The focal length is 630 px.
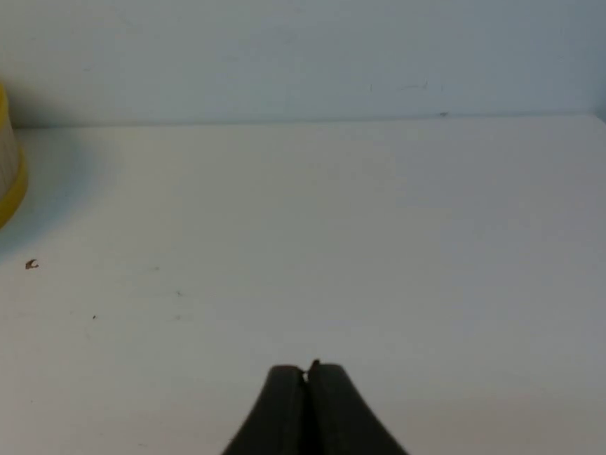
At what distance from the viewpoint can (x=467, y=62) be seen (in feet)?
1.84

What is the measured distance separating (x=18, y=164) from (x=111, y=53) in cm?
13.1

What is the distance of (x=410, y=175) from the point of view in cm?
49.8

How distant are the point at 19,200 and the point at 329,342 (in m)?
0.26

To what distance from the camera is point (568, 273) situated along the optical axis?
1.288ft

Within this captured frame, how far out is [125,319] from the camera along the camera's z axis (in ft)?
1.17

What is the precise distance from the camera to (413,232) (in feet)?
1.41

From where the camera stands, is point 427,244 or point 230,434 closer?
point 230,434

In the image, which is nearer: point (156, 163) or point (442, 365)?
point (442, 365)

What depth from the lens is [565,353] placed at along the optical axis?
33.4 cm

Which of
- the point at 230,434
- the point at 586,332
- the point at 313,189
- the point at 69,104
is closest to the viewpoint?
the point at 230,434

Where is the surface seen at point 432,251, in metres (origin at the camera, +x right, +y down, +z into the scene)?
(0.083, 0.016, 0.412)

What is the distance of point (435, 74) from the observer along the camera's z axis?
22.27 inches

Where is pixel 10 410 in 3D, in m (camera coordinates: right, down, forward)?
(-0.141, 0.088, 0.302)

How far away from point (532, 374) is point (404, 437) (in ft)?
0.26

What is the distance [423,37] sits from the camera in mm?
545

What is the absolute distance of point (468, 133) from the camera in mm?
563

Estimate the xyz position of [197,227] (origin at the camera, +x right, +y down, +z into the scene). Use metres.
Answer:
(-0.073, 0.000, 0.437)

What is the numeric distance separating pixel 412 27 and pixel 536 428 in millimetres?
357

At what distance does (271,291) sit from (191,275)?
0.05m

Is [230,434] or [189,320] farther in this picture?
[189,320]

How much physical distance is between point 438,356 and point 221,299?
12.7cm

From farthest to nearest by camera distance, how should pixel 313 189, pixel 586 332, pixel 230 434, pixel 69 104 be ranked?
pixel 69 104
pixel 313 189
pixel 586 332
pixel 230 434
